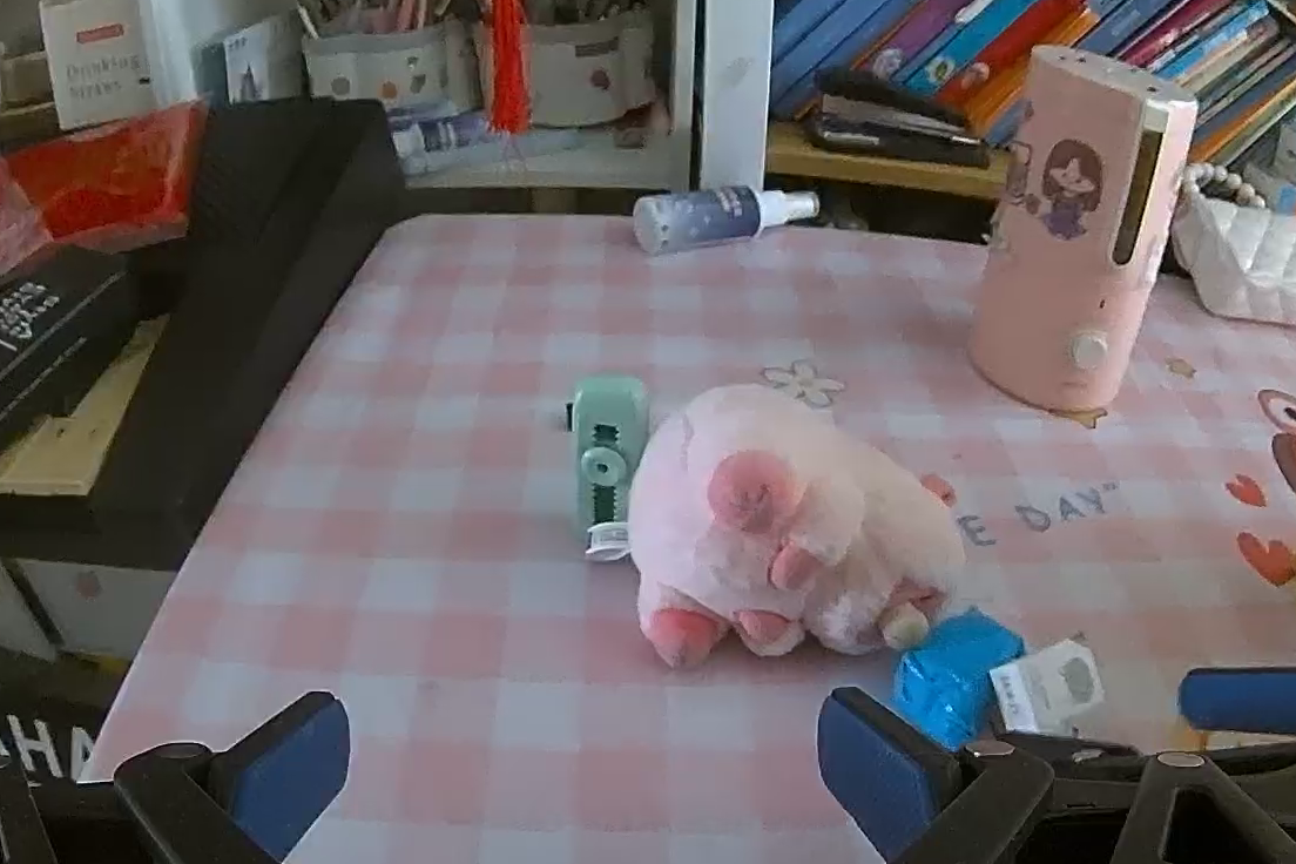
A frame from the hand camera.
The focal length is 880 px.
(1) Looking from the camera, on which side of the pink plush pig would you find the white quilted purse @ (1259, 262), right or left?
A. left
B. right
Solution: B.
(2) Suppose someone exchanges the positions of the pink plush pig and the white quilted purse; where would the white quilted purse sit relative to the pink plush pig in the photo, right or left?
A. right
B. left
Solution: B.
(3) Were both items moved onto the same ray from the camera without changing their distances, which would be the occluded one, the pink plush pig or the white quilted purse?
A. the pink plush pig
B. the white quilted purse
Solution: B.
(4) If this photo were rotated 180 degrees, which would then sit nearer the top edge, the white quilted purse or the pink plush pig?
A. the pink plush pig
B. the white quilted purse
Solution: A.
